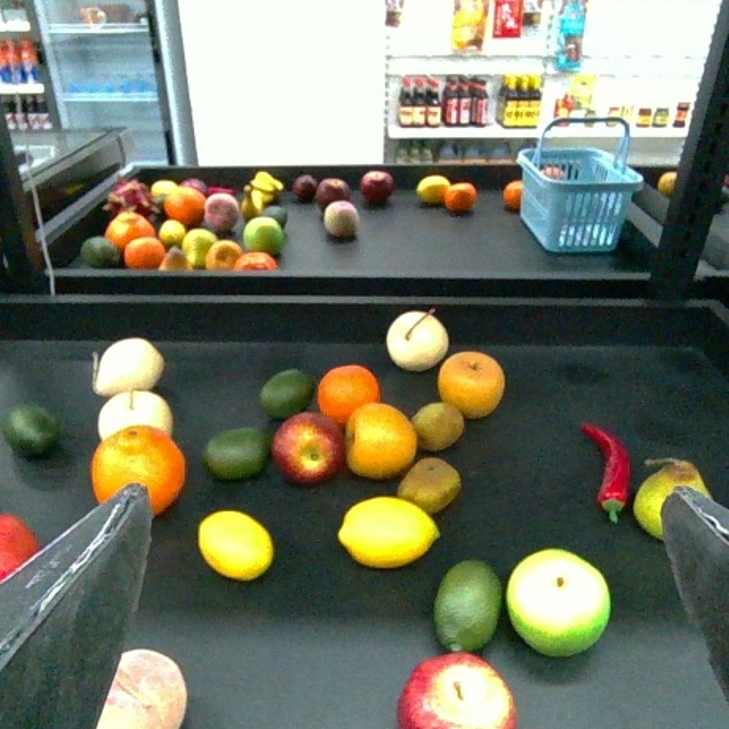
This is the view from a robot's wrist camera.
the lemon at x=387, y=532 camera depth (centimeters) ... 60.3
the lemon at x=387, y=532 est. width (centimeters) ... 6.6
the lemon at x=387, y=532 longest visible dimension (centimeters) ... 9.7
